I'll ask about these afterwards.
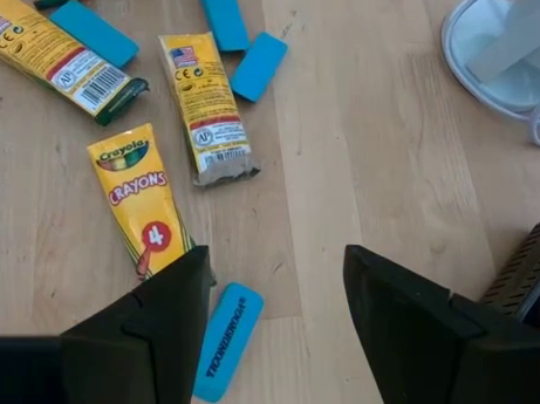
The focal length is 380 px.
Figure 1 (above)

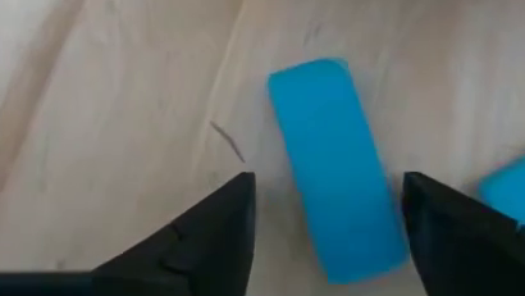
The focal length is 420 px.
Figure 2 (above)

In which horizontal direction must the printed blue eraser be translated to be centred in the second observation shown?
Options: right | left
left
